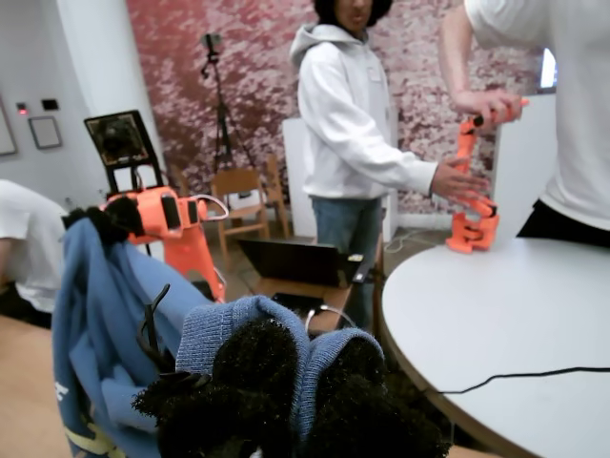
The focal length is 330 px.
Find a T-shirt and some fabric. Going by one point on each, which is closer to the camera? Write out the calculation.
T-shirt: at (573, 28), depth ≈ 56.5 cm
Fabric: at (353, 162), depth ≈ 81.7 cm
Depths: 56.5 < 81.7
Answer: T-shirt
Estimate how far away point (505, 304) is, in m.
0.592
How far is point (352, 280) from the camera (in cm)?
86.9
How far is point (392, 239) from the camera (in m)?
1.933
